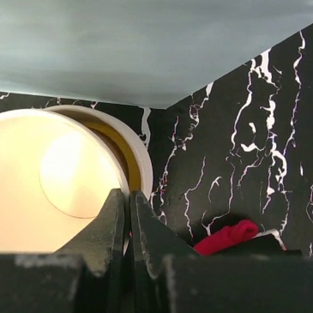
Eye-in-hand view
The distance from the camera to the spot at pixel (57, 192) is 19.7 cm.
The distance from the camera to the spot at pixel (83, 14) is 8.7 cm.
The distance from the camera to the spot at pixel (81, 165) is 19.2 cm.
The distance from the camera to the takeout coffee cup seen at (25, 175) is 18.6 cm.
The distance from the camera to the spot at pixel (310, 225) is 36.4 cm.
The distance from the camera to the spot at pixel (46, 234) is 18.4 cm.
